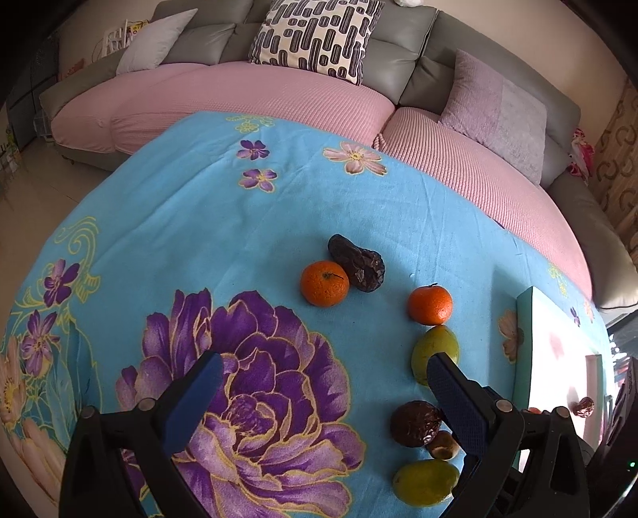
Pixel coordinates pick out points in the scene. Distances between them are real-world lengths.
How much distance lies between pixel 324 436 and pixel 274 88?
62.6cm

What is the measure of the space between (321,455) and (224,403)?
7.3cm

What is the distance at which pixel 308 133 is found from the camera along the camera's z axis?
12.40 inches

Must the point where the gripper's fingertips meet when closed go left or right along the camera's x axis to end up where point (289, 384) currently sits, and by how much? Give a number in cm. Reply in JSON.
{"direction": "left", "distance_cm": 2.2}

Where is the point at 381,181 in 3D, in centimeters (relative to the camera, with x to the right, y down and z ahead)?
(7.4, -12.7, 28.9)

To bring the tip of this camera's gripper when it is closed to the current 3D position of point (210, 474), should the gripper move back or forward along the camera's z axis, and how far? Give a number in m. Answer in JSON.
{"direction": "back", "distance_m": 0.023}

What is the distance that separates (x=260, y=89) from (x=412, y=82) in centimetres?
58.5

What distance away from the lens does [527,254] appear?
1.010ft

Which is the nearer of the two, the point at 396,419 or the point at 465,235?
the point at 396,419

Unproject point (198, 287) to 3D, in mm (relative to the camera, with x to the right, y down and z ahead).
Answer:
(-95, 5, 169)

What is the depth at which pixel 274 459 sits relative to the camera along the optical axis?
12.4 cm

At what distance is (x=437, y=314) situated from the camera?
181mm

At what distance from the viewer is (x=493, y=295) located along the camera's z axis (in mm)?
242

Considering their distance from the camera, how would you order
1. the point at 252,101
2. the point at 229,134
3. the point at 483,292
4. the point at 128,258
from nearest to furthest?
the point at 128,258, the point at 483,292, the point at 229,134, the point at 252,101

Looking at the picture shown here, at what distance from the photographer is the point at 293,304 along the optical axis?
0.606 ft

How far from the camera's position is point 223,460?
0.115 metres

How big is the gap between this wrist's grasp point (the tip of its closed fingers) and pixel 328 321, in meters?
0.054

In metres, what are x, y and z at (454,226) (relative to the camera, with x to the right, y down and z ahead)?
(0.171, -0.070, 0.281)

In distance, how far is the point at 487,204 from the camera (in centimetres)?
37.2

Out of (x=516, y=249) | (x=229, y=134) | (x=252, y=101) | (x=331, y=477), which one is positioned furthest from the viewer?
(x=252, y=101)

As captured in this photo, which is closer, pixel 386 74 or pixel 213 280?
pixel 213 280

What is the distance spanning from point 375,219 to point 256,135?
202 millimetres

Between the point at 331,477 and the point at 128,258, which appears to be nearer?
the point at 331,477

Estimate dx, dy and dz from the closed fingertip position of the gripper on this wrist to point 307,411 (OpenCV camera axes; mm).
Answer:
(-10, 52, 15)

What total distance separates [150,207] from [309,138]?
231mm

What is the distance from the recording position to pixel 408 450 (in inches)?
5.61

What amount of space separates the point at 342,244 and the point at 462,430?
0.160 meters
